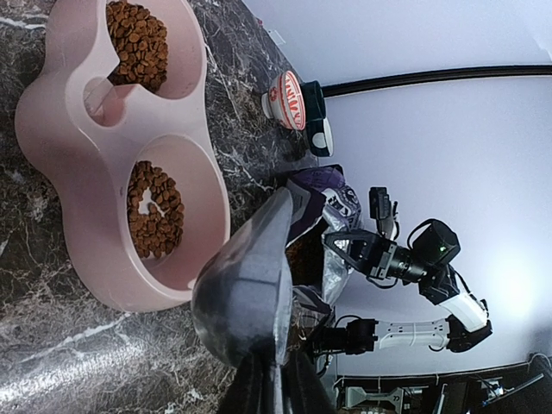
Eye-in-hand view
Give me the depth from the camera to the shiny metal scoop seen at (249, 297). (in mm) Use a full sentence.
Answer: The shiny metal scoop seen at (249, 297) sits 92 mm from the camera.
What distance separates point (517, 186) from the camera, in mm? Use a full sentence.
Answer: Looking through the camera, point (517, 186) is about 722 mm away.
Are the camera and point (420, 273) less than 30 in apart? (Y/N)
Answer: Y.
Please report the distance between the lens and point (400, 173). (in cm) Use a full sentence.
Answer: In this image, the depth of point (400, 173) is roughly 88.6 cm.
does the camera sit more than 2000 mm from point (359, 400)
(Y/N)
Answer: N.
